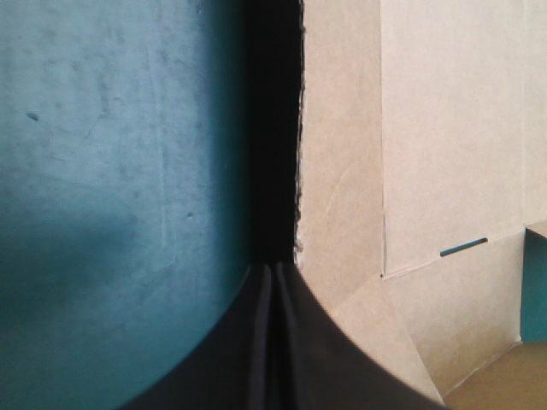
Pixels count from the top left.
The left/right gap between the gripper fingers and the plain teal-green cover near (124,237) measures 59 mm left.
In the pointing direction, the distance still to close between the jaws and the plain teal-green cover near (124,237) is 49 mm.
